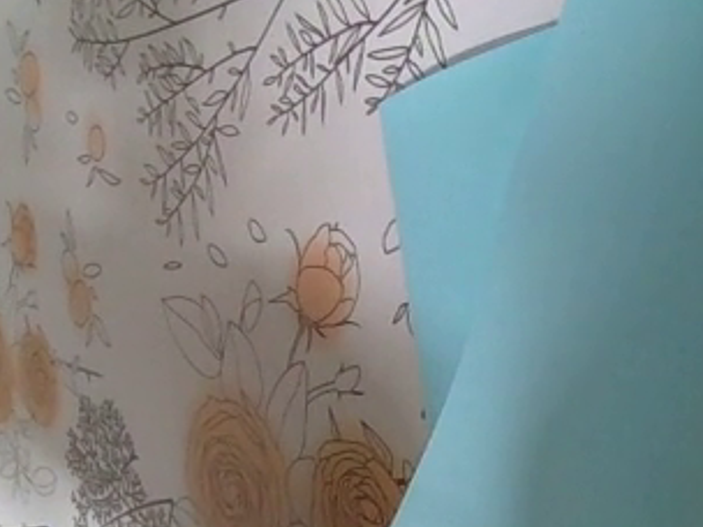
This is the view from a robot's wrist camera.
So which is further, point x=366, y=54 or point x=21, y=105?
[A] point x=21, y=105
[B] point x=366, y=54

A

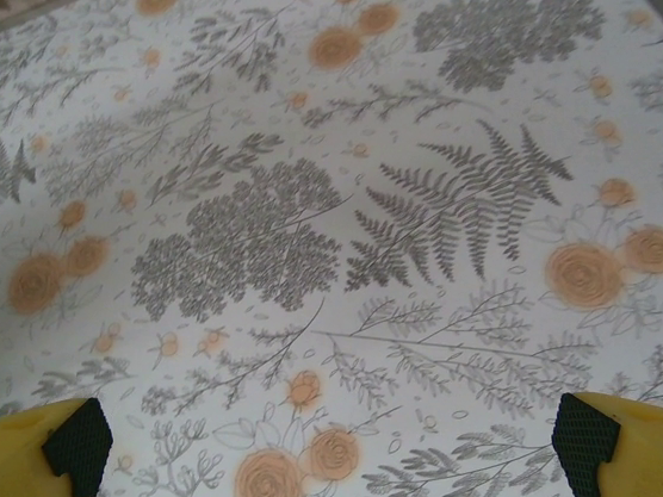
So which is further, point x=649, y=422 or point x=321, y=16?
[A] point x=321, y=16
[B] point x=649, y=422

A

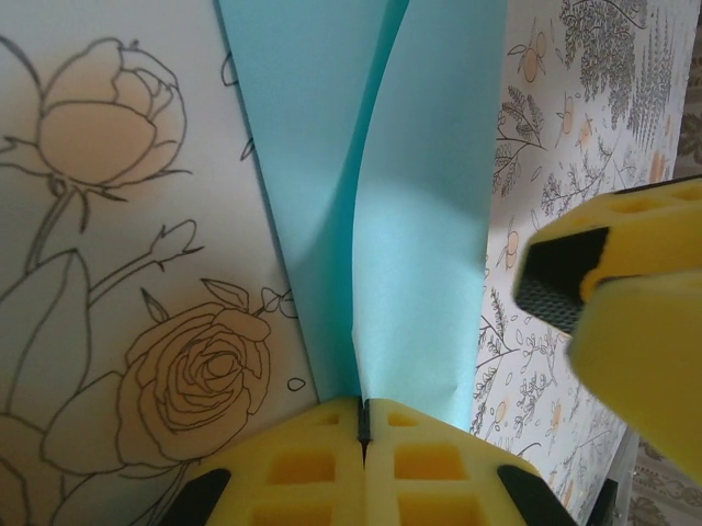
So which is further, point x=400, y=116 or point x=252, y=446?
[A] point x=252, y=446
[B] point x=400, y=116

B

